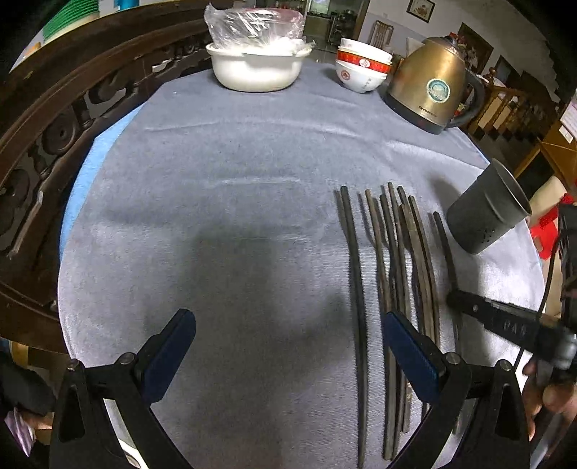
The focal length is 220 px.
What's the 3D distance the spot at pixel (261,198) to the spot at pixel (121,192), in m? 0.15
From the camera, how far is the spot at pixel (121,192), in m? 0.18
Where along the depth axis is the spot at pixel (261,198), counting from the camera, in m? 0.20
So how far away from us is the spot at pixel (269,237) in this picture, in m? 0.18
